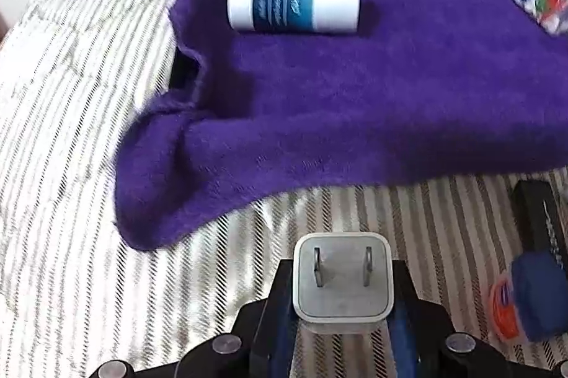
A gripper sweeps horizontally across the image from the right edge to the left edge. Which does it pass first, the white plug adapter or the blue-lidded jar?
The blue-lidded jar
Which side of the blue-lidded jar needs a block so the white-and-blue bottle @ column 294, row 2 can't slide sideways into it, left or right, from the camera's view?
Left
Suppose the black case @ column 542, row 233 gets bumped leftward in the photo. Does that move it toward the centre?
Yes
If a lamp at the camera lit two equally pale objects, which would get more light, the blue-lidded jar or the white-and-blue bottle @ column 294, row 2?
The blue-lidded jar
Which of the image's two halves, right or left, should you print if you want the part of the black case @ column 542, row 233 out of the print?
Left
